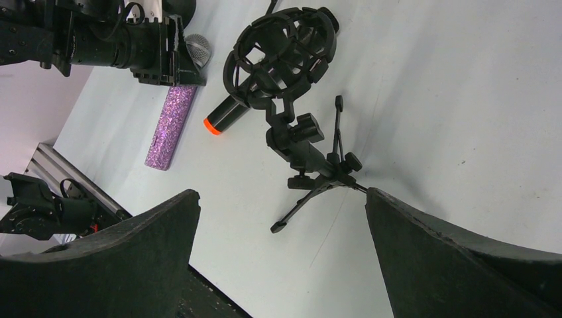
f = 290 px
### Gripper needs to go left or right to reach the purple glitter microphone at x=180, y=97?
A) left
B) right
A

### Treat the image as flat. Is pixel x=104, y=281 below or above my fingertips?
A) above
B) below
B

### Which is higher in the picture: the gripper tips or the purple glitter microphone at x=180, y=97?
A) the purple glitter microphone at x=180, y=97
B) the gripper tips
A

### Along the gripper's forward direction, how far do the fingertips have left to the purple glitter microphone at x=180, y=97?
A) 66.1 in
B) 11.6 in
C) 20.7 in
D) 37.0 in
B

